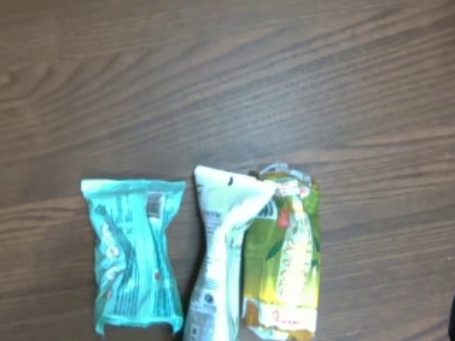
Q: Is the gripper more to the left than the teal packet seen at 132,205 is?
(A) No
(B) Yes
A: (A)
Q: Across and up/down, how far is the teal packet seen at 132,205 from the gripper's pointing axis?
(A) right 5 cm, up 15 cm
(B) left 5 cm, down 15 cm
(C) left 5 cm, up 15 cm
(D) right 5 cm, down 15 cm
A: (B)
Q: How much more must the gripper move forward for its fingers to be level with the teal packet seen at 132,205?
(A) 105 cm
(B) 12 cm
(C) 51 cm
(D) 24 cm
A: (D)
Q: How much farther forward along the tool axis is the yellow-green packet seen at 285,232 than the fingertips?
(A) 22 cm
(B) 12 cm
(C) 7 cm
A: (A)
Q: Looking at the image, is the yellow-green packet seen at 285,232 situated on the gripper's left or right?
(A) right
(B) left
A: (A)
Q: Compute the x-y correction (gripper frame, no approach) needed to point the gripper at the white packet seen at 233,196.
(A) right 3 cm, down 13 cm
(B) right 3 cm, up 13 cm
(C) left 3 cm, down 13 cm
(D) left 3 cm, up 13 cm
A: (A)
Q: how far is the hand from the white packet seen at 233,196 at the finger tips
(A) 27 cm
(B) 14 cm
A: (A)
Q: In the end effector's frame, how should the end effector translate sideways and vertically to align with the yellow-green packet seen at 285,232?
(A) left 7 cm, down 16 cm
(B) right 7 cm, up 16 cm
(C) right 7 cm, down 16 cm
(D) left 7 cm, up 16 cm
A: (C)
